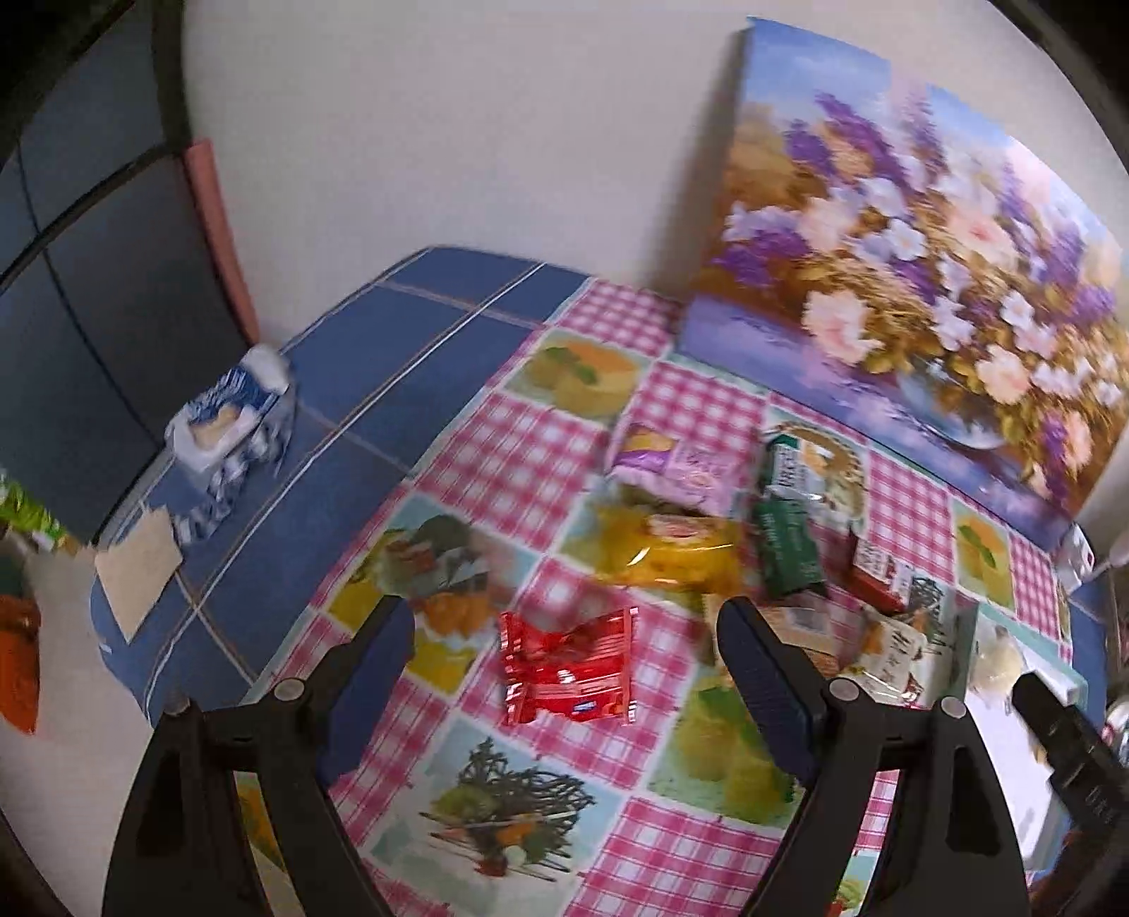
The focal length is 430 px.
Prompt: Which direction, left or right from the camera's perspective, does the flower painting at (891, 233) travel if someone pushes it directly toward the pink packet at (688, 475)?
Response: left

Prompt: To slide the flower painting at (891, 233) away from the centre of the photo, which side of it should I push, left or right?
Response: left

